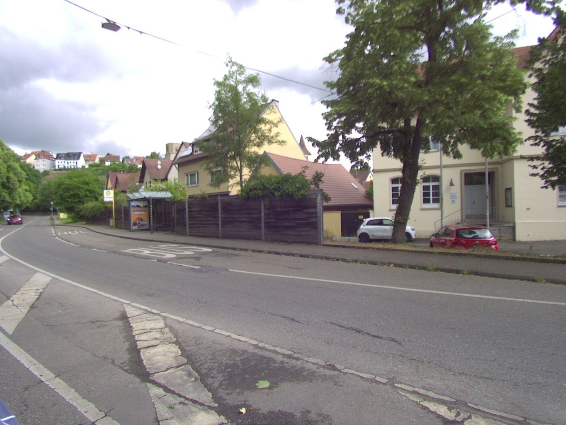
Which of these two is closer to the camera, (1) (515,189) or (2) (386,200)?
(1) (515,189)

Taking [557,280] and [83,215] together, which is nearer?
[557,280]

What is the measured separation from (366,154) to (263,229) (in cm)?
587

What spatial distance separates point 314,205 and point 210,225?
671cm

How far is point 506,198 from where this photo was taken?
22503 millimetres

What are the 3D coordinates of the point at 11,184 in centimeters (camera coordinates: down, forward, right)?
(-458, 5579, -4512)

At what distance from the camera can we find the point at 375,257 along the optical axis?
10.3 meters

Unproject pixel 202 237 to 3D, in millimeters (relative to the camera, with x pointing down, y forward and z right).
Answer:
(1276, 18417, -4277)

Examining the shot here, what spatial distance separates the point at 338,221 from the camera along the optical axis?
86.4 feet

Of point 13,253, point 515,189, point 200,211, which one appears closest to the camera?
point 13,253

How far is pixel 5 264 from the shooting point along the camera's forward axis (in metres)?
10.8

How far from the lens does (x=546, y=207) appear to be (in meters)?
20.2

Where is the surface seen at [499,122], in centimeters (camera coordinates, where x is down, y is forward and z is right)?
(-313, 1321, 772)

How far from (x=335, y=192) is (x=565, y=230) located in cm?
1646

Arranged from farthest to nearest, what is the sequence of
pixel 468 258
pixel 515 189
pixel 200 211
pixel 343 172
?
pixel 343 172 > pixel 515 189 > pixel 200 211 > pixel 468 258

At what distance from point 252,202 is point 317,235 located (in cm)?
372

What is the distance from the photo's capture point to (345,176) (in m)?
38.3

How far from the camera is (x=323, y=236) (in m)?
13.4

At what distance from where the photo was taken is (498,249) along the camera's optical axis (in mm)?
11352

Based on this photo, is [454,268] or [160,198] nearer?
[454,268]

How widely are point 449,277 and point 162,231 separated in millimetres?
21251

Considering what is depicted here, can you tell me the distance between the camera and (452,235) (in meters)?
14.4

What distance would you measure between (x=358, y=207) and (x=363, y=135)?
16.6 metres
